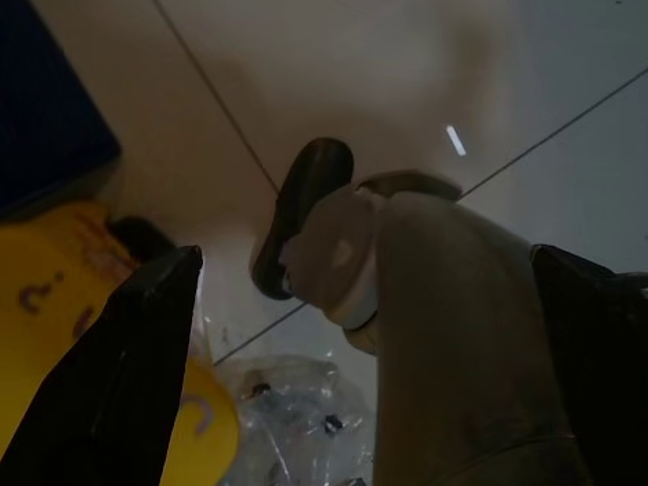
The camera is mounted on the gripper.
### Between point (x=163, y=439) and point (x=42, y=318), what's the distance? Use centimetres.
The distance is about 27.6cm.

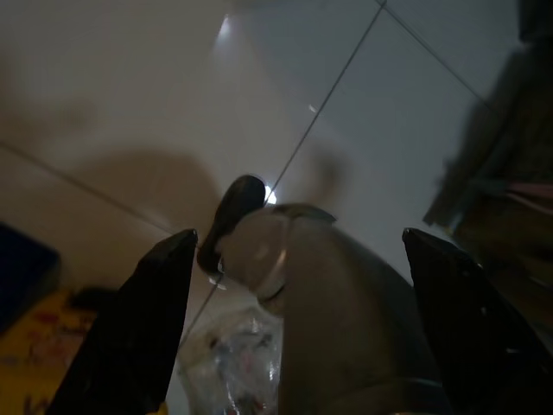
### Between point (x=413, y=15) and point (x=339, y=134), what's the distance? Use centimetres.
The distance is about 26.8cm.

